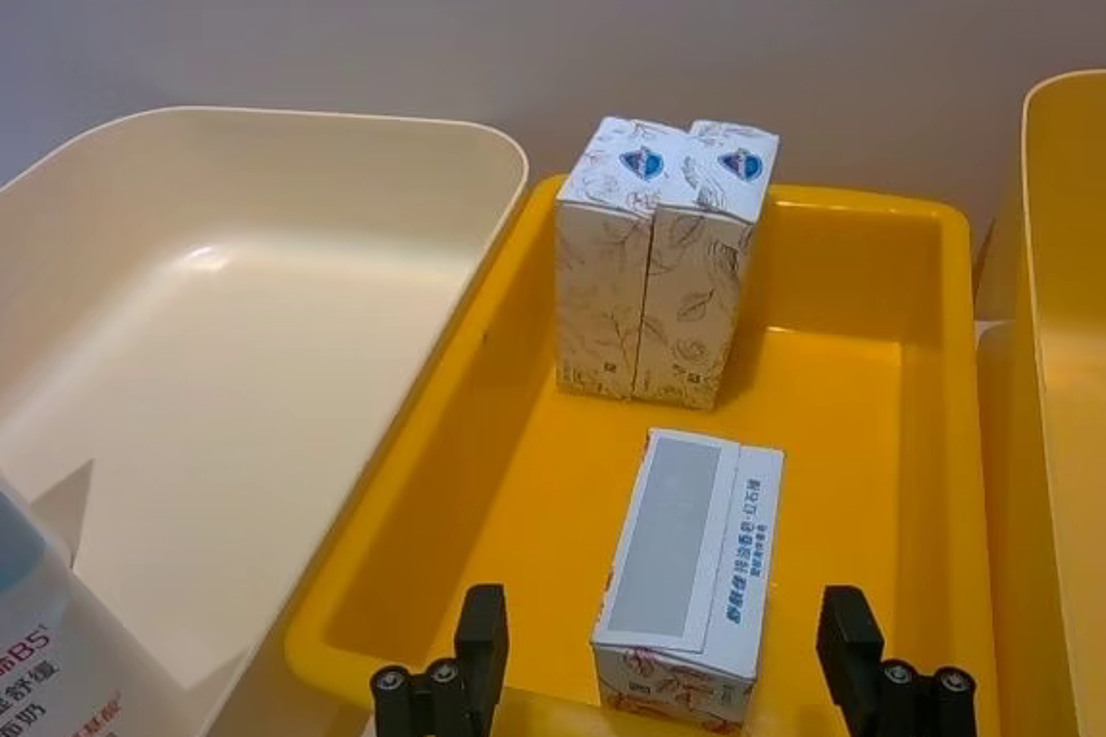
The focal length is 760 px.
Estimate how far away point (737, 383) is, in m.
0.339
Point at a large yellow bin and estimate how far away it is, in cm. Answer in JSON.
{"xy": [502, 476], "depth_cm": 31.0}
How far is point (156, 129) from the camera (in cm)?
38.6
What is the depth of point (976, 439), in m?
0.227
